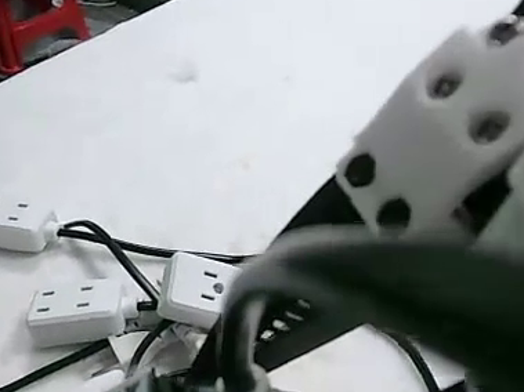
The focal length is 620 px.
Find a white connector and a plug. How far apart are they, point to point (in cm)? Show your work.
White connector: at (83, 311), depth ≈ 31.9 cm
Plug: at (194, 280), depth ≈ 30.2 cm
Gap in the image plane ≈ 5.9 cm
Depth gap = 31.9 - 30.2 = 1.7 cm
Straight-line distance = √(gap in the image plane² + depth gap²) = √(5.9² + 1.7²) = 6.1 cm
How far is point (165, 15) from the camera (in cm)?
59.4
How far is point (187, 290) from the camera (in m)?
0.297
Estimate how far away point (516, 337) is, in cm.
6.4
